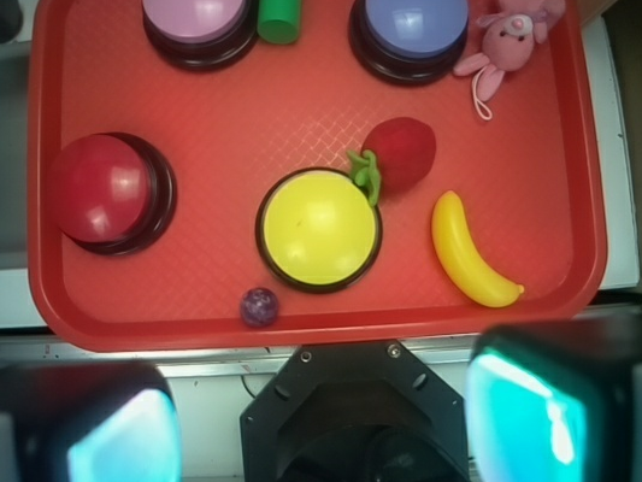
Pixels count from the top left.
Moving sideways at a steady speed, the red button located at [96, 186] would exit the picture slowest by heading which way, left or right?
Right

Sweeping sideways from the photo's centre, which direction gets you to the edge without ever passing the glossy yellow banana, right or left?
Left

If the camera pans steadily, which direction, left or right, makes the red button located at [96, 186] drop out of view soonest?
Right

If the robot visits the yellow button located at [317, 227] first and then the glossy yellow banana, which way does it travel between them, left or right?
Right

